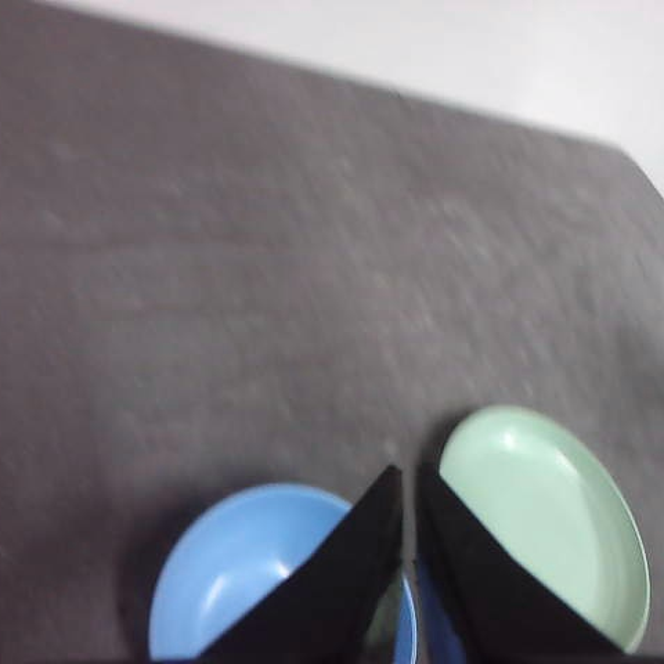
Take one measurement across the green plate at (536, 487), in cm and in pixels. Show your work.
Actual size ~ 19.5 cm
Edges: (466, 419), (648, 601)
Size in the image = sqrt((648 - 466)**2 + (601 - 419)**2) = 257 px
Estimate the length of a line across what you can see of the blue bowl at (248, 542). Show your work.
Actual size ~ 10.8 cm
Edges: (149, 629), (310, 487)
Size in the image = sqrt((310 - 149)**2 + (629 - 487)**2) = 215 px
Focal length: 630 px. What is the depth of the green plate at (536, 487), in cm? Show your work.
Depth = focal length * actual size / size in the image = 630 * 19.5 / 257 = 47.8 cm
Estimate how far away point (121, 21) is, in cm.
58.9
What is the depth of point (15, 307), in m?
0.379
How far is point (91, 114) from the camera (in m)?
0.502
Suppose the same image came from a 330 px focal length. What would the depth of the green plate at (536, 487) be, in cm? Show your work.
Depth = focal length * actual size / size in the image = 330 * 19.5 / 257 = 25.0 cm
